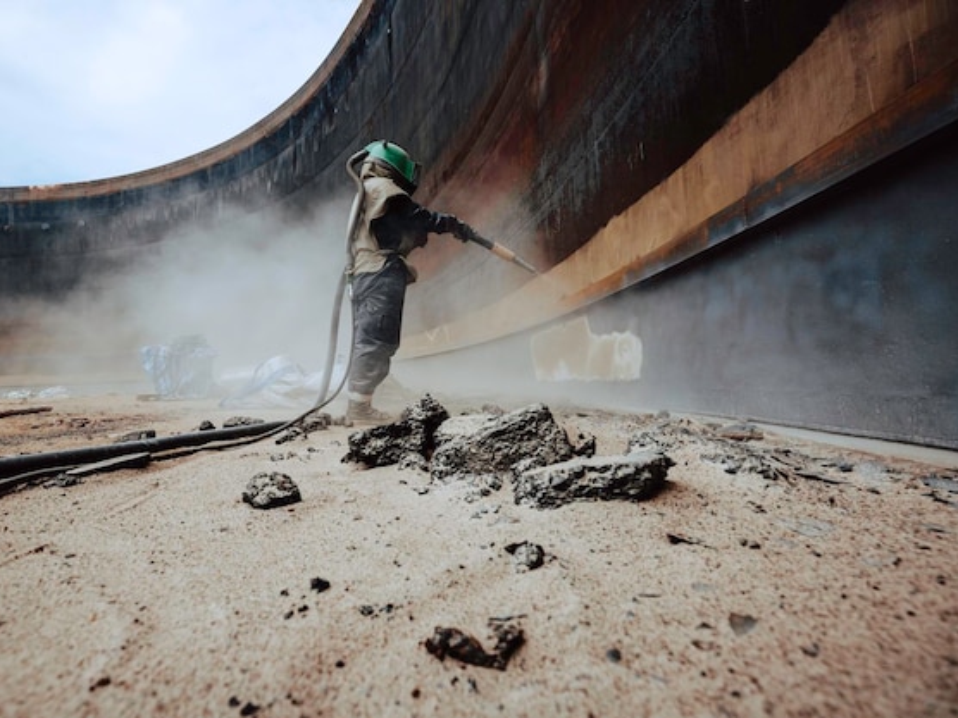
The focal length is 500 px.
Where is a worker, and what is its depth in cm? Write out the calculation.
Location: (385, 269)
Endpoints: (360, 420), (402, 148)
Apparent size = sqrt((402 - 360)^2 + (420 - 148)^2) = 275 px
Real size ≈ 173.7 cm
Depth = focal length * real size / apparent size = 500 * 173.7 / 275 = 315.8 cm
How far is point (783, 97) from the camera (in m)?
1.843
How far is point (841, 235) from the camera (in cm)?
170.2
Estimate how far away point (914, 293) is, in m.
1.553
